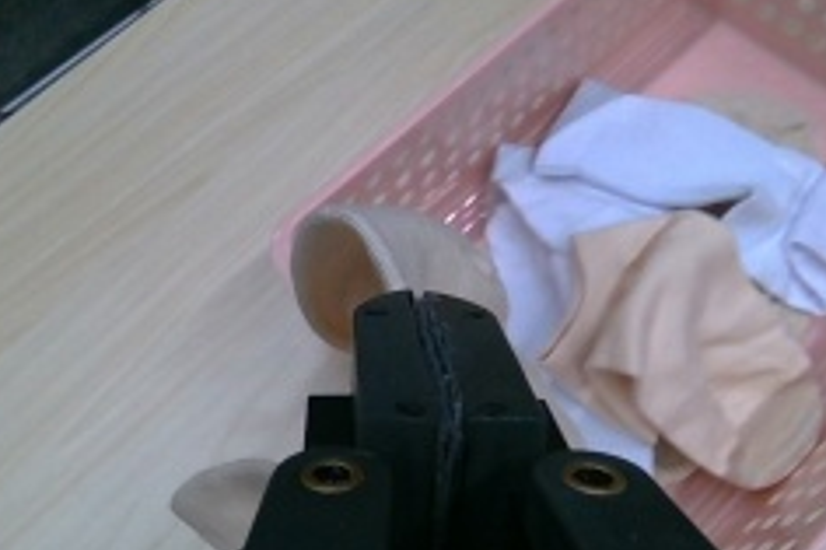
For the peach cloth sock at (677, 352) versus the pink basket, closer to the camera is the peach cloth sock.
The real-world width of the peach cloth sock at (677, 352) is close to 8.2 centimeters.
